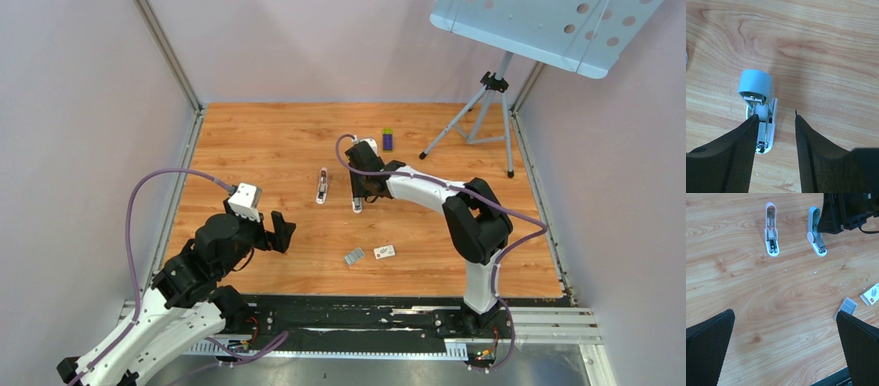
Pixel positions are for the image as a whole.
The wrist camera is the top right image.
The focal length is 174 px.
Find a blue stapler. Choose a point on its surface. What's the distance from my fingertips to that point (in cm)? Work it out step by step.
Where the fingertips would meet: pixel (776, 118), depth ≈ 14.9 cm
Blue stapler: pixel (755, 86), depth ≈ 11.0 cm
Forward = object depth - fingertip depth = 11.0 - 14.9 = -3.9 cm
Right of the fingertips ≈ -1.2 cm
Down from the fingertips ≈ -2.5 cm
Distance = sqrt(forward^2 + right^2 + down^2) = sqrt((-3.9)^2 + (-1.2)^2 + (-2.5)^2) = 4.8 cm
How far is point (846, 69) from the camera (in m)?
0.172
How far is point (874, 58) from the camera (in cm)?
16.8
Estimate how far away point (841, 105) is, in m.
0.180
